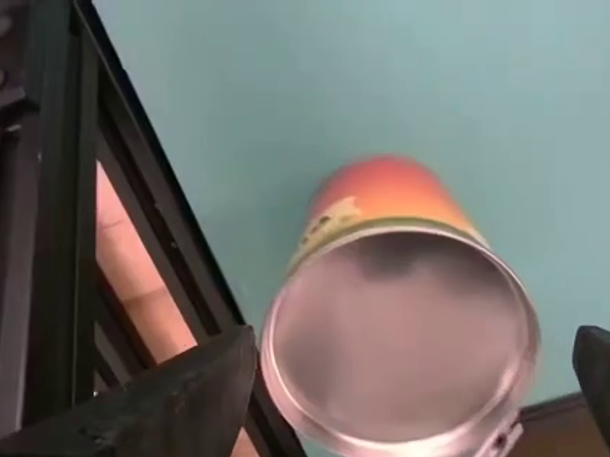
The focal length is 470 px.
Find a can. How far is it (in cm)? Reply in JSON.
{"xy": [401, 333], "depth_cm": 11.9}
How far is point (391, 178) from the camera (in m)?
0.155
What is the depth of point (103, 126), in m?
0.176
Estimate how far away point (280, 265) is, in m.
0.211
